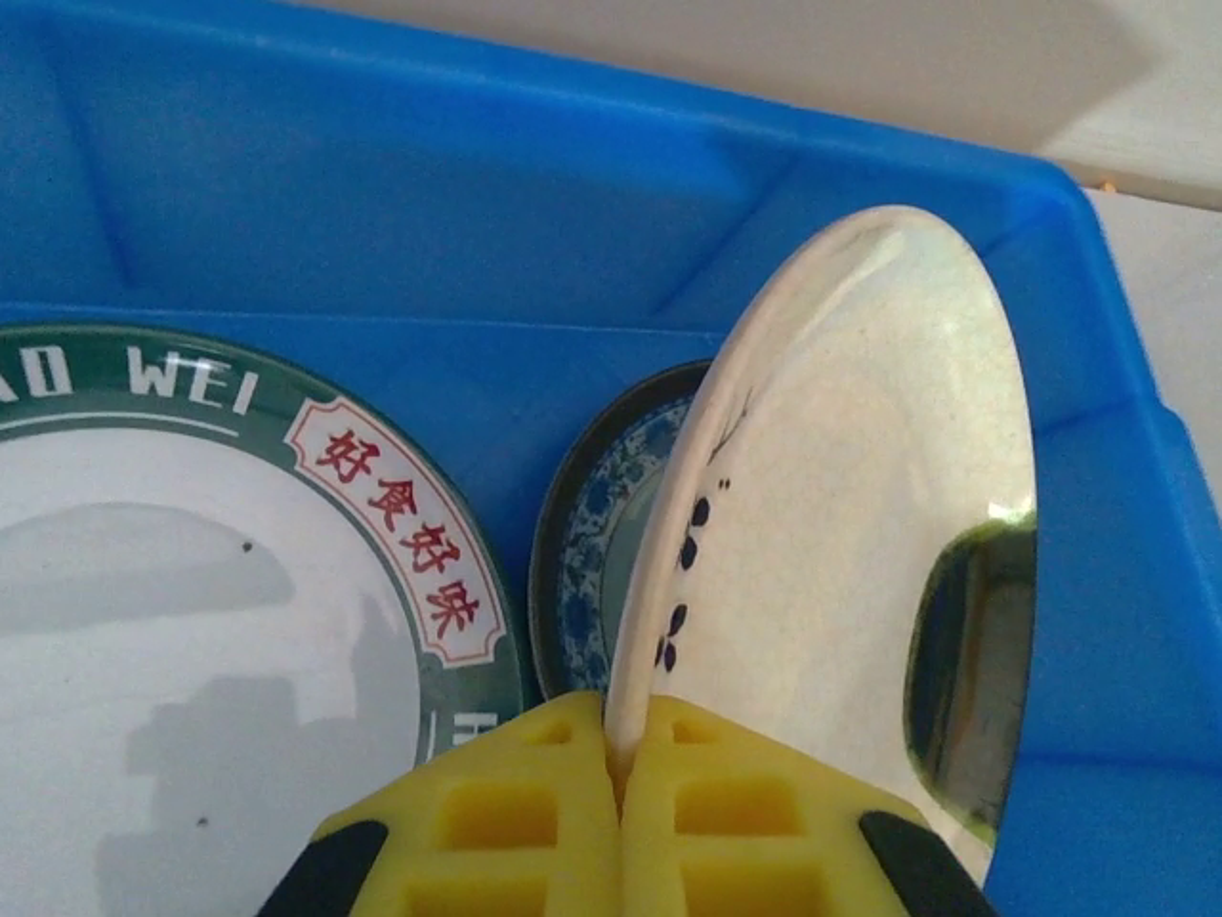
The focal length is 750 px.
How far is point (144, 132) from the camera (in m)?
0.139
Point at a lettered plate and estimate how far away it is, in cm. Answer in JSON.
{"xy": [193, 633], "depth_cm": 17.0}
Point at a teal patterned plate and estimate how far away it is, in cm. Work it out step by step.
Position in the image: (577, 554)
Edges: (544, 695), (643, 380)
Span in pixels = sqrt((643 - 544)^2 + (695 - 380)^2) = 330 px
True span ≈ 9.4 cm
Depth = focal length * true span / span in pixels = 750 * 9.4 / 330 = 21.4 cm
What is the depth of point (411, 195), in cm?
16.8
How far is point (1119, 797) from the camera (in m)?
0.208
